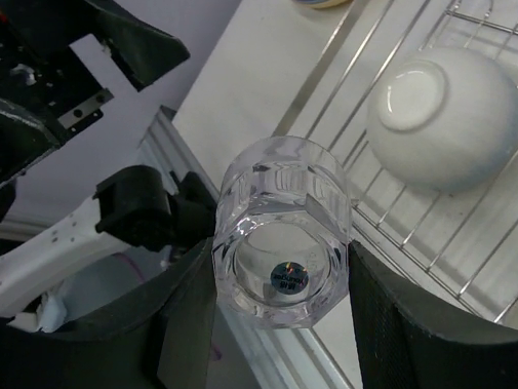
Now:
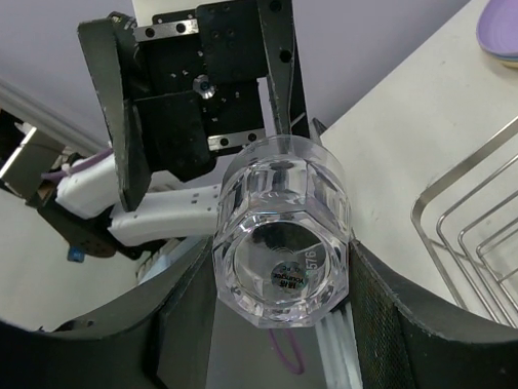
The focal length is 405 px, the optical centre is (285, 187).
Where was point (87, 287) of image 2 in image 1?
out of view
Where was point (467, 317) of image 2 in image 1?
on the gripper
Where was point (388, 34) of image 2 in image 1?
[204, 2]
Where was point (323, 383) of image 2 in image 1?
[242, 356]
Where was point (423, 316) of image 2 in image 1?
on the gripper
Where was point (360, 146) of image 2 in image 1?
[211, 121]
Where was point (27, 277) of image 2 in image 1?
out of view
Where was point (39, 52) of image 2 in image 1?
out of view
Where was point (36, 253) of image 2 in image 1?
out of view
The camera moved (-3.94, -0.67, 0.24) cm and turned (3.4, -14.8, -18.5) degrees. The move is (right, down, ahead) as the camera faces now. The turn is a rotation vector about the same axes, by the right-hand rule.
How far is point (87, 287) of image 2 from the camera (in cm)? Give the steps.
Match in image 1: out of view, so can't triangulate
Depth by eye ~ 229.0 cm
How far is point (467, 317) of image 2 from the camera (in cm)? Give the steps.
Match in image 1: it moves with the camera, so can't triangulate
Depth by eye ~ 7.3 cm
